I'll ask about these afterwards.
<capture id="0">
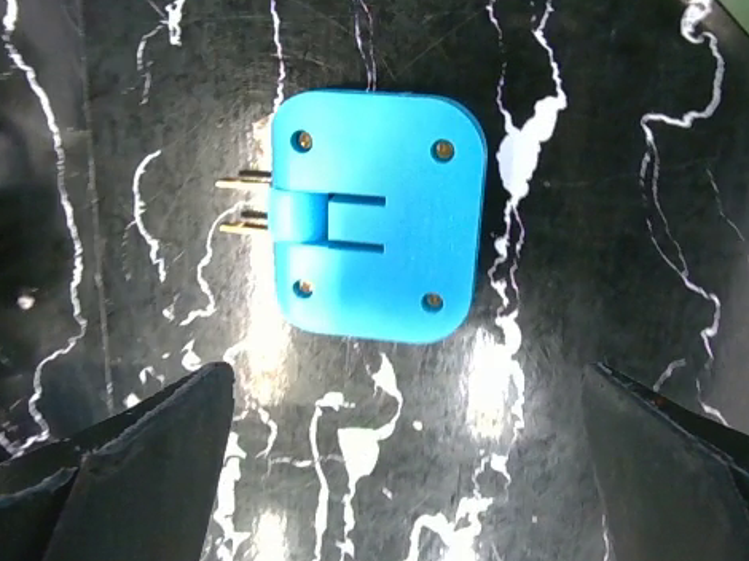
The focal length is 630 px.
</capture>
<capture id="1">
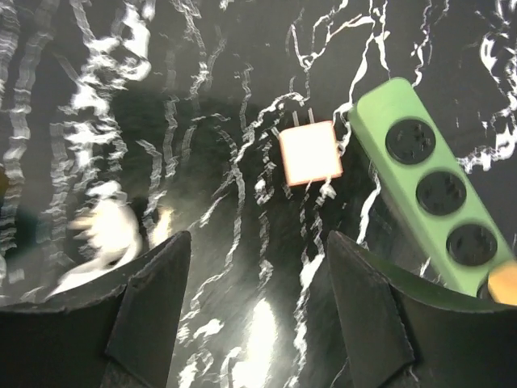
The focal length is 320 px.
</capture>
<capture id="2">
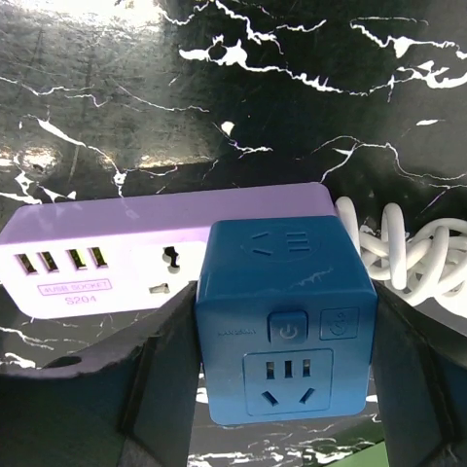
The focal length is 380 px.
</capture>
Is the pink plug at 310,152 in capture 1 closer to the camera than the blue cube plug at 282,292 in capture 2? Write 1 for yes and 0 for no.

0

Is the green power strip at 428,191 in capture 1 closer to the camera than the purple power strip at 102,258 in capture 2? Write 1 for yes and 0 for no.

0

